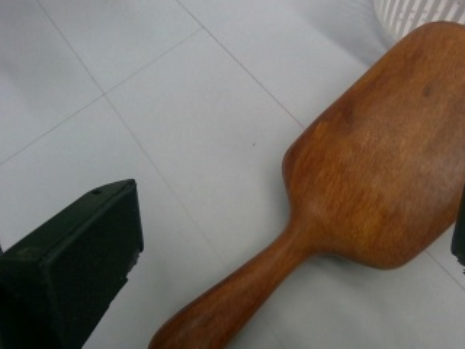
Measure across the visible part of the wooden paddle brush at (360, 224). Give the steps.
Real size ≈ 7.6 cm
Endpoints: (289, 150), (399, 265)
Apparent size = √((399 - 289)² + (265 - 150)²) = 159 px
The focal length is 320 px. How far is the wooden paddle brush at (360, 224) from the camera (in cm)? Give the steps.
Distance = focal length × real size / apparent size = 320 × 7.6 / 159 = 15.3 cm
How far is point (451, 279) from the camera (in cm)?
16.7
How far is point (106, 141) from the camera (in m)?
0.221
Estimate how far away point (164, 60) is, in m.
0.241
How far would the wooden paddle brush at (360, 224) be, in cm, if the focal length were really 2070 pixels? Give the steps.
Distance = focal length × real size / apparent size = 2070 × 7.6 / 159 = 98.9 cm
